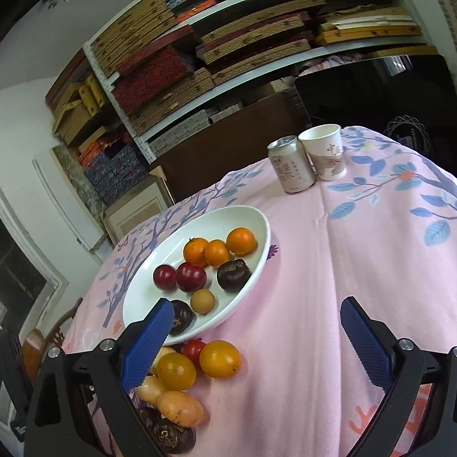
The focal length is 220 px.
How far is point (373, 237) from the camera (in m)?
0.214
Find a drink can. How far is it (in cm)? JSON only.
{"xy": [292, 165], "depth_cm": 34.1}
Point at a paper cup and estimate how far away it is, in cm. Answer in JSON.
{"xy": [325, 151], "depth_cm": 31.1}
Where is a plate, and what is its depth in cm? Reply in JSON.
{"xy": [221, 225], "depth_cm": 37.5}
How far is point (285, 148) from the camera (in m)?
0.329
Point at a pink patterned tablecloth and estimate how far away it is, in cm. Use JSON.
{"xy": [397, 264], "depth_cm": 17.3}
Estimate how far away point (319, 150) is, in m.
0.312
